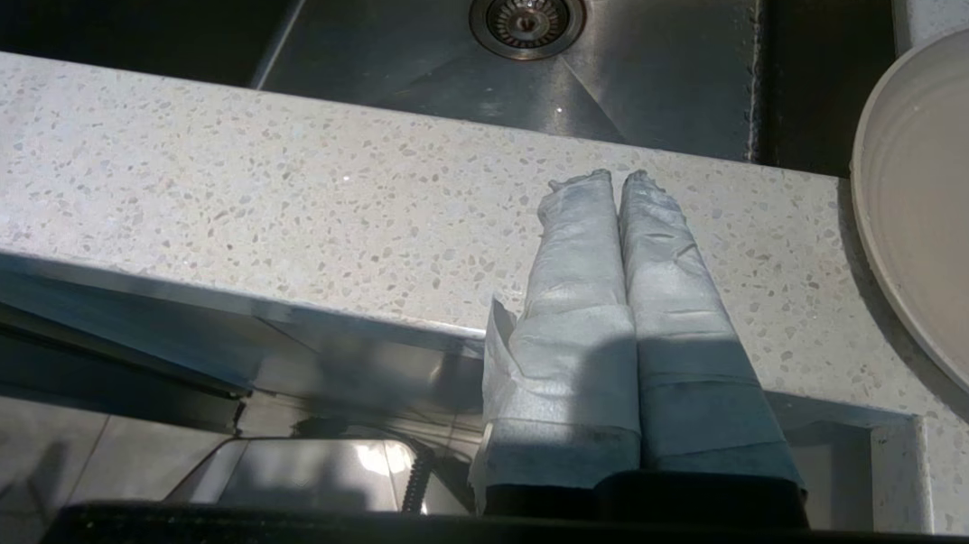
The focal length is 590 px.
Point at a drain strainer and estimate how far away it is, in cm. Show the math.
Pixel: (528, 13)
Edge pixels: (470, 16), (583, 16)
Size in pixels = 583 - 470 = 113 px
True size ≈ 11.7 cm
Depth = focal length * true size / size in pixels = 590 * 11.7 / 113 = 61.1 cm
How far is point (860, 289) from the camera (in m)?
0.240
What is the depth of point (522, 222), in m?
0.253
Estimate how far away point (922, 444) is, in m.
0.215
